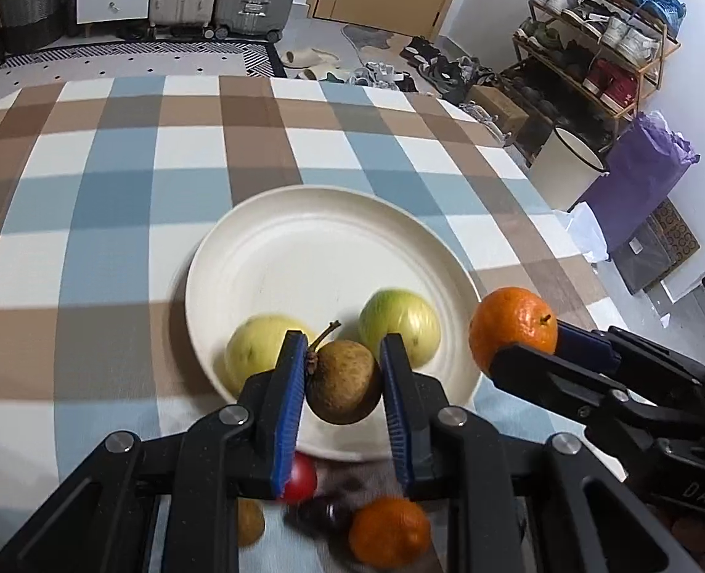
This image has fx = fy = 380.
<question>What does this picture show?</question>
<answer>A black gripper holds a small brown fruit with a stem above a plate on a table, while a second gripper holds an orange fruit at the right.</answer>
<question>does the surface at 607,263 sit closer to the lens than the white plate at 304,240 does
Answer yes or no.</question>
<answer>no</answer>
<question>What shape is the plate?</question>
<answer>The plate is round.</answer>
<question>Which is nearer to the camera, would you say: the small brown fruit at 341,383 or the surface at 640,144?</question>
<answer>the small brown fruit at 341,383</answer>
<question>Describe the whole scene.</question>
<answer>A table with a brown, blue and white checked cover holds a pale plate with two yellow-green fruits on it, and more fruit lies near the bottom of the view. Two black grippers reach in, each holding a piece of fruit. Beyond the table are suitcases, a patterned rug, shoes on the floor and a shoe rack.</answer>
